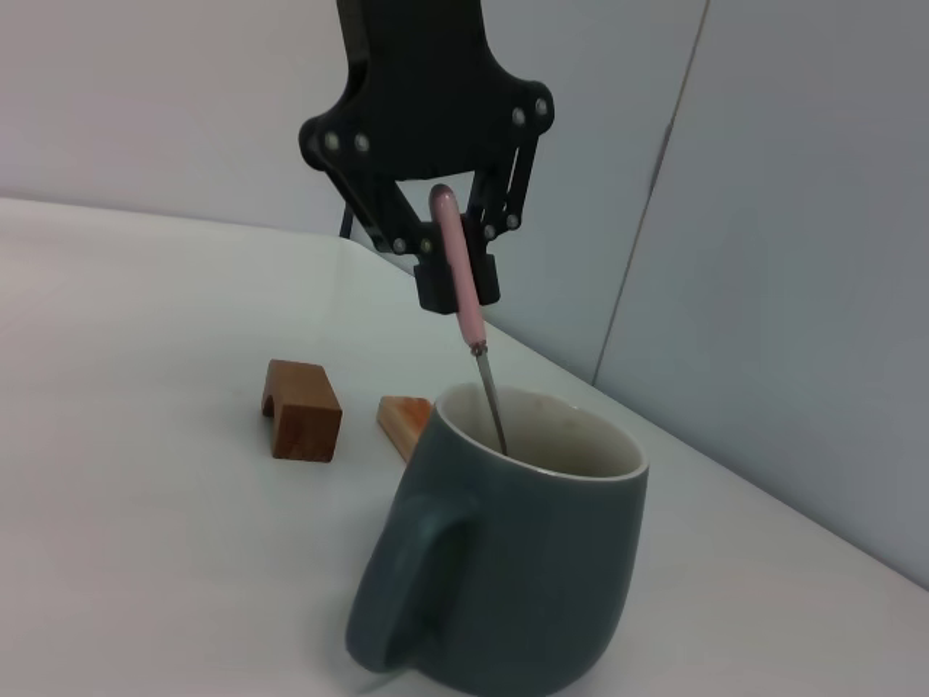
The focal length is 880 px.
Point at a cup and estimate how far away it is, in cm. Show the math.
Position in the image: (510, 580)
Edges: (390, 509), (627, 588)
Span in the image = sqrt((627 - 390)^2 + (588 - 509)^2) = 250 px
Physical span ≈ 8.6 cm
Depth = focal length * physical span / span in the image = 880 * 8.6 / 250 = 30.3 cm
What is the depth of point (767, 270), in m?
0.56
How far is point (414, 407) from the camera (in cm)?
48.1
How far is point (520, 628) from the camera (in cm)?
28.3
